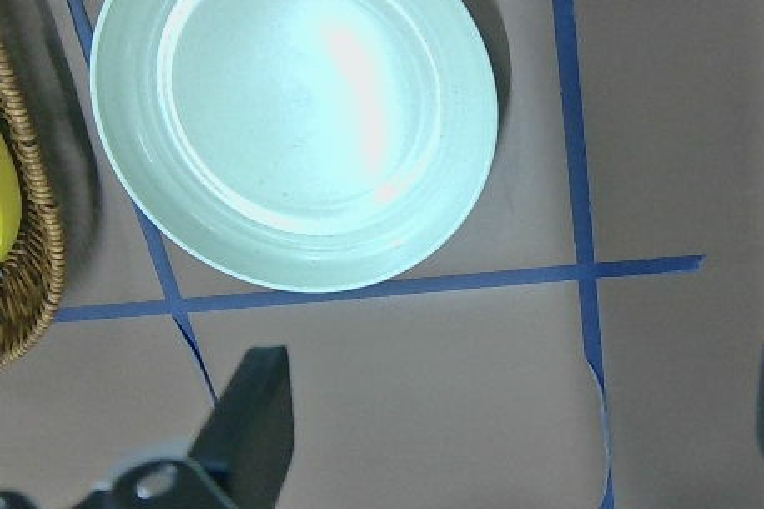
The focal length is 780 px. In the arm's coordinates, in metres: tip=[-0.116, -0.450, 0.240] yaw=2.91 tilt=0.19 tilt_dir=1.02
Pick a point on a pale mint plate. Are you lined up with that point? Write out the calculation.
Pale mint plate: pixel (296, 107)
Spot straight below the gripper: (529, 65)
Offset right in the image: about -0.116 m
Offset up in the image: about -0.020 m
Image right, in the arm's axes = (cos(yaw), sin(yaw)) = (cos(2.91), sin(2.91)) = (-0.973, 0.230)
Image up, in the arm's axes = (-sin(yaw), cos(yaw)) = (-0.230, -0.973)
Move = offset right * image right + offset up * image up = -0.116 * (-0.973, 0.230) + (-0.020) * (-0.230, -0.973) = (0.117, -0.007) m
New position = tip + move = (-0.116, -0.450) + (0.117, -0.007) = (0.001, -0.457) m
Distance to move = sqrt(0.117^2 + (-0.007)^2) = 0.117 m
Lined up (within 0.02 m)? 0.117 >= 0.02, so no
